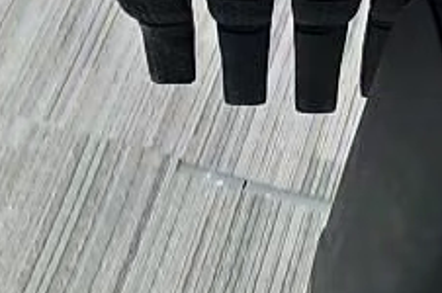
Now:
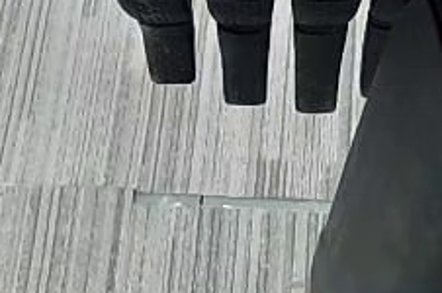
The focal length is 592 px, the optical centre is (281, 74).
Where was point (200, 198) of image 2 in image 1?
[244, 182]
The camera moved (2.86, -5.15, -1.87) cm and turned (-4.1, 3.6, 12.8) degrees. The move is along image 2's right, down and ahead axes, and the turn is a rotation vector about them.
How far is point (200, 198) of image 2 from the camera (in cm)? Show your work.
Same point in image 1: (244, 182)
Lens distortion: small
Corrected for the turn = (244, 182) rotated by (4.1, -3.6, -12.8) degrees = (227, 149)
Disparity in y = 149 - 198 = -49 px
Pixels from centre = 149 - 74 = 75 px
Depth = (focal length * move down - pixels from centre * move ahead) / disparity = (592 * (-5.15) - 75 * (-1.87)) / (-49) = (-3048.8 - (-140.25)) / (-49) = -2908.55 / (-49) = 59.4 cm
